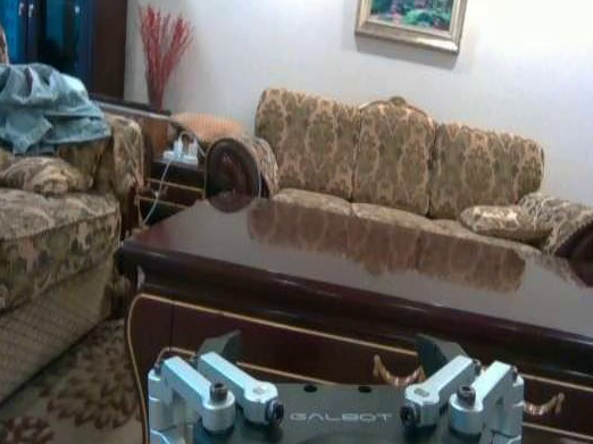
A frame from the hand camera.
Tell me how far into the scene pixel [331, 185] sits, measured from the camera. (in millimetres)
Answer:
2534 millimetres
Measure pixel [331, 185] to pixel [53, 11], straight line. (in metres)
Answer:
2.115 metres
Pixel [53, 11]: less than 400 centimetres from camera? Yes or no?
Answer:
Yes
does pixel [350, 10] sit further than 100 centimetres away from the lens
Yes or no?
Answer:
Yes
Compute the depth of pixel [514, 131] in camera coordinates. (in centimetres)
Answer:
272.2 centimetres
